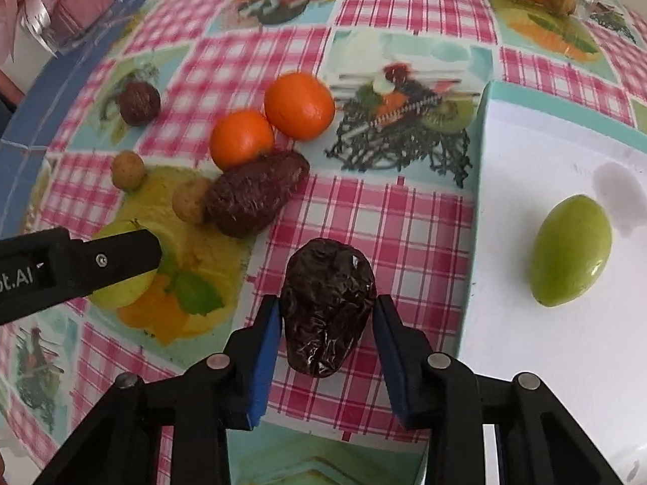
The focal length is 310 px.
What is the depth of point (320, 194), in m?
0.159
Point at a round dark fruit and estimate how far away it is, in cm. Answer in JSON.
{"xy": [140, 102], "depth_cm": 18.0}
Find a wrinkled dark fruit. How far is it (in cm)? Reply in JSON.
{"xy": [328, 306], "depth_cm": 10.3}
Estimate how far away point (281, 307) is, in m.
0.108
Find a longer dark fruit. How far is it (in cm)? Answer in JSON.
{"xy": [254, 192], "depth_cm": 13.6}
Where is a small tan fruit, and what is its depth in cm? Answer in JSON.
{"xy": [189, 200], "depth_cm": 14.9}
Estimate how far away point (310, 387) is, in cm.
12.9
